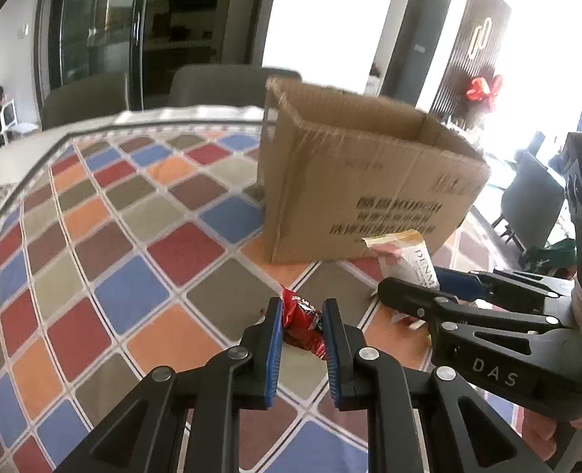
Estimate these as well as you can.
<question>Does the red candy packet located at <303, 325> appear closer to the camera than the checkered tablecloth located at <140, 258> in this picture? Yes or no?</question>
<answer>yes</answer>
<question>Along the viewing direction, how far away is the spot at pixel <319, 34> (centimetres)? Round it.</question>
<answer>101 cm</answer>
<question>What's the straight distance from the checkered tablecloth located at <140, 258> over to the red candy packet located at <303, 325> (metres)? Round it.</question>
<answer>0.21 m</answer>
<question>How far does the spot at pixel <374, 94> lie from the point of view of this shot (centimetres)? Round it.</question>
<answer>307 cm</answer>
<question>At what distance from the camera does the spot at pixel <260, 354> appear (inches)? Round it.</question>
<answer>3 in</answer>
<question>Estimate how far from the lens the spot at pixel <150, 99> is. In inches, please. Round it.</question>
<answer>99 in</answer>
